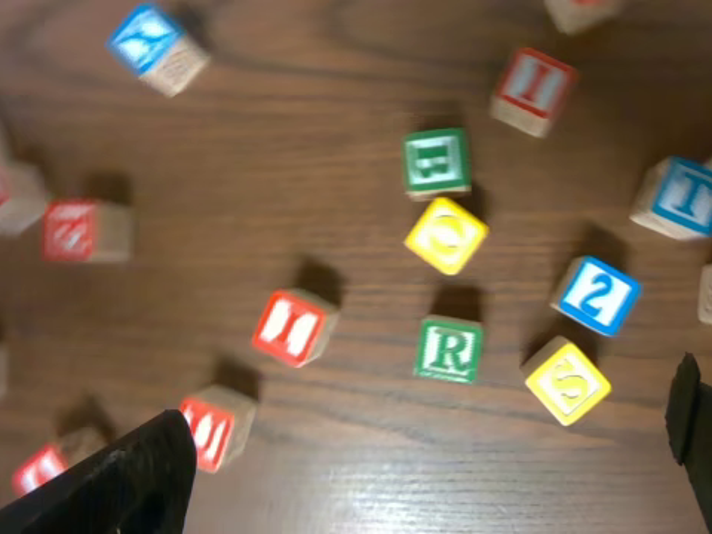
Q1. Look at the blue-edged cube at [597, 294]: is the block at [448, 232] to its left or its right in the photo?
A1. left

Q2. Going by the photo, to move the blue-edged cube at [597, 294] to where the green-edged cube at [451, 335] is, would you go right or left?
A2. left

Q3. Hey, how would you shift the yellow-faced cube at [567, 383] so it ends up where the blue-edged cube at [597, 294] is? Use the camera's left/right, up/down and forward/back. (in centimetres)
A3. right 1.4 cm, up 4.3 cm and back 0.1 cm

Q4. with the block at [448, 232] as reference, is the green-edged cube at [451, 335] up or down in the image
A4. down

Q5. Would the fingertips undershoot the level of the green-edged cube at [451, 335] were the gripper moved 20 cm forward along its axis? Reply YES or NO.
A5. NO

